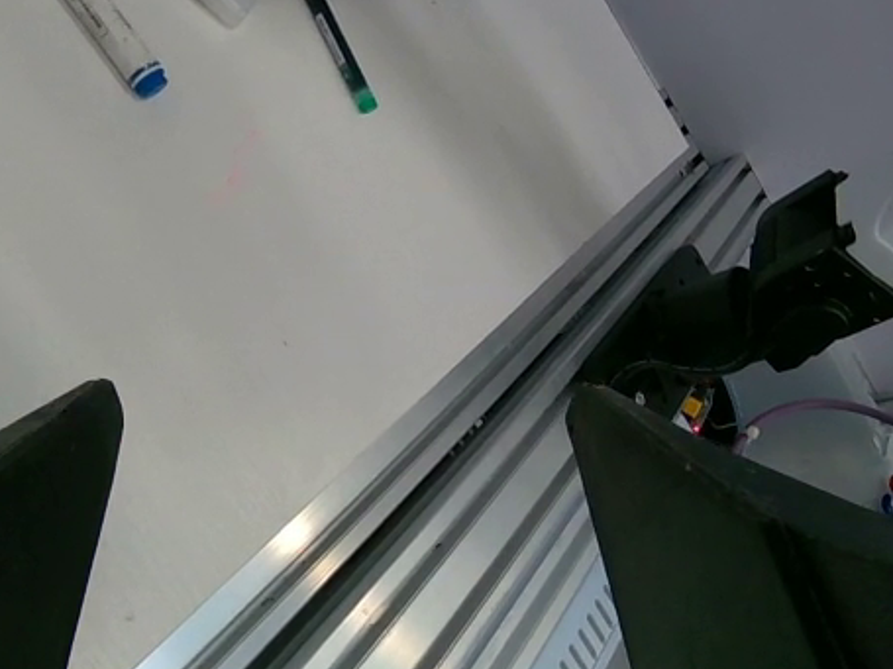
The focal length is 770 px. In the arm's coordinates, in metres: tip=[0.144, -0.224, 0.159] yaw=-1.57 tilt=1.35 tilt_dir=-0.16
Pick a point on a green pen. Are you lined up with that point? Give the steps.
Green pen: pixel (316, 6)
Spot straight below the gripper: (82, 512)
Gap right in the image ≈ 0.078 m
Gap up in the image ≈ 0.277 m
Image right, in the arm's axes = (cos(yaw), sin(yaw)) = (cos(-1.57), sin(-1.57)) = (0.001, -1.000)
Image up, in the arm's axes = (-sin(yaw), cos(yaw)) = (1.000, 0.001)
Move = gap right × image right + gap up × image up = 0.078 × (0.001, -1.000) + 0.277 × (1.000, 0.001) = (0.277, -0.078) m
Target = tip + move = (0.144, -0.224) + (0.277, -0.078) = (0.421, -0.302) m
Length of the move = √(0.277² + (-0.078)²) = 0.288 m
Lined up (within 0.02 m)? 0.288 ≥ 0.02, so no
